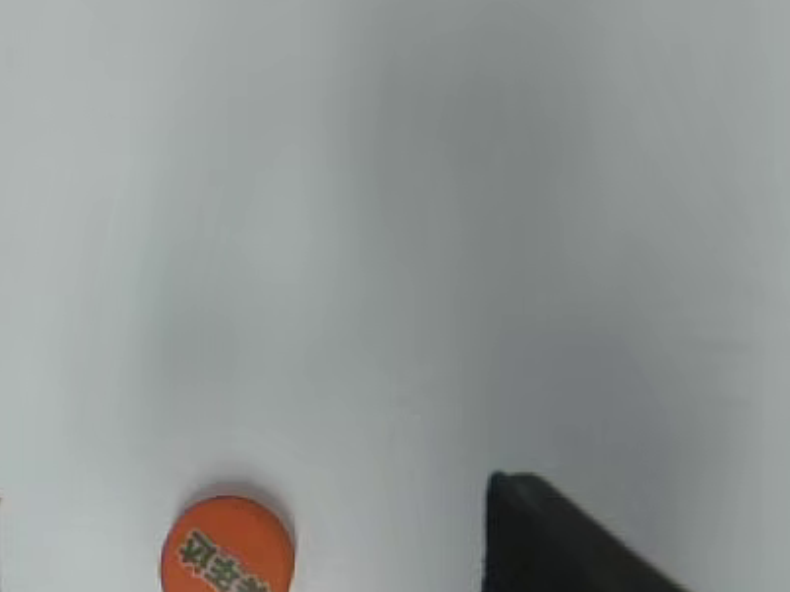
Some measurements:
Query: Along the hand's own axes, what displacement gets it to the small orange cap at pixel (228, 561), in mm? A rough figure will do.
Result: left 2; down 47; forward 63
